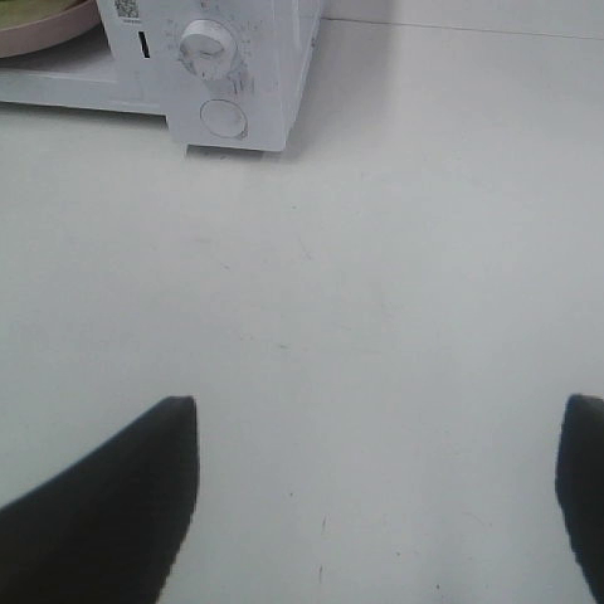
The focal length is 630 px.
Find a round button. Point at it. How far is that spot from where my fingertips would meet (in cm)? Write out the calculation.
Where the fingertips would meet: at (381, 441), depth ≈ 12.0 cm
Round button: at (223, 118), depth ≈ 49.4 cm
Forward = object depth - fingertip depth = 49.4 - 12.0 = 37.4 cm
Right of the fingertips ≈ -12.4 cm
Down from the fingertips ≈ -15.6 cm
Total distance = √(forward² + right² + down²) = √(37.4² + (-12.4)² + (-15.6)²) = 42.4 cm
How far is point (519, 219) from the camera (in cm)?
50.4
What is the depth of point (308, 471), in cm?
36.4
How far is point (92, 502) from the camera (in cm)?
8.0
